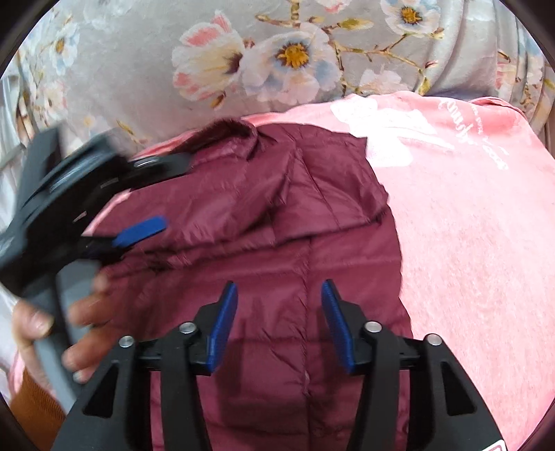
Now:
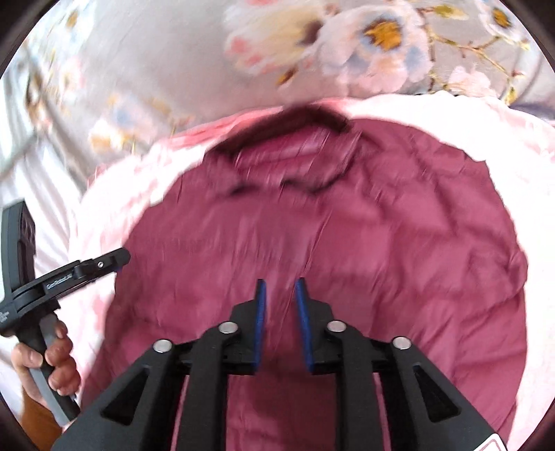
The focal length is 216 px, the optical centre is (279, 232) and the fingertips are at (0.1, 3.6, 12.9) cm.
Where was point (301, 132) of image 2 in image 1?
[223, 140]
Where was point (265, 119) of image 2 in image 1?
[196, 133]
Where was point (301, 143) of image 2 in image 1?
[221, 148]
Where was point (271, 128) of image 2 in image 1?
[201, 139]
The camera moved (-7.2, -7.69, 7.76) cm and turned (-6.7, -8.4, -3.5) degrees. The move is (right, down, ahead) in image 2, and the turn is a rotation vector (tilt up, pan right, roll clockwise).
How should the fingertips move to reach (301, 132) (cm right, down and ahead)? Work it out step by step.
Same point in image 1: (223, 140)
Lens distortion: too large to triangulate
Estimated depth ~ 28.0 cm
Right of the camera ~ 3.2 cm
Down from the camera ~ -14.2 cm
From the fingertips = (right, down, depth) - fingertips = (3.2, -14.2, 28.0) - (0.1, 3.6, 12.9) = (3.1, -17.8, 15.1) cm
If I closed now, would that point be between the fingertips? no
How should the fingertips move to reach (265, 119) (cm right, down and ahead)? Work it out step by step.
Same point in image 1: (196, 133)
Lens distortion: too large to triangulate
Estimated depth ~ 27.1 cm
Right of the camera ~ -1.8 cm
Down from the camera ~ -15.8 cm
From the fingertips = (right, down, depth) - fingertips = (-1.8, -15.8, 27.1) - (0.1, 3.6, 12.9) = (-1.9, -19.4, 14.2) cm
If I closed now, would that point be between the fingertips? no
